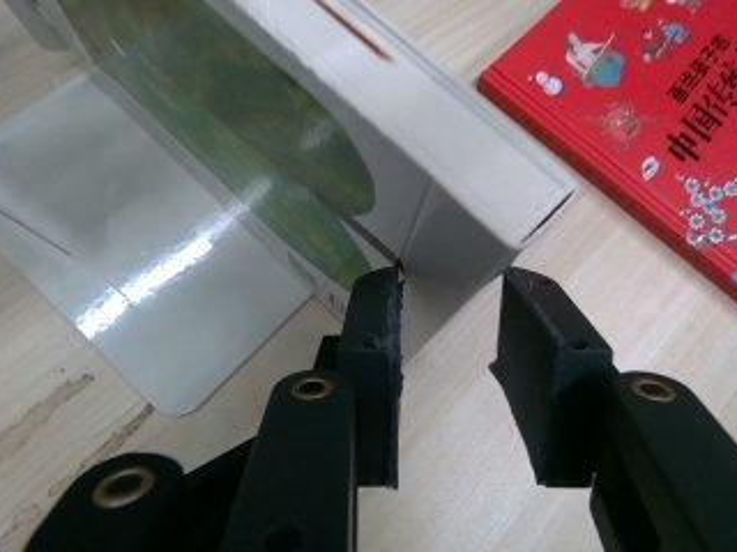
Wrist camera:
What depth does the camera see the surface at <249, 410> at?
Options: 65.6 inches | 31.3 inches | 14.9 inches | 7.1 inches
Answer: 7.1 inches
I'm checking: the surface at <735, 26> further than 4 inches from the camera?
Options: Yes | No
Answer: Yes
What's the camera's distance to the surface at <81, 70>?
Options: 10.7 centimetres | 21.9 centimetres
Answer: 21.9 centimetres
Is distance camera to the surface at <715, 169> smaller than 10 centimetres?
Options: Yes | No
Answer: No
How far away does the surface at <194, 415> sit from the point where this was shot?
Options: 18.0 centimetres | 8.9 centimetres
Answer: 18.0 centimetres
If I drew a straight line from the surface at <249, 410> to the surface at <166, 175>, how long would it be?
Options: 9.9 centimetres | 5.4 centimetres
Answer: 9.9 centimetres
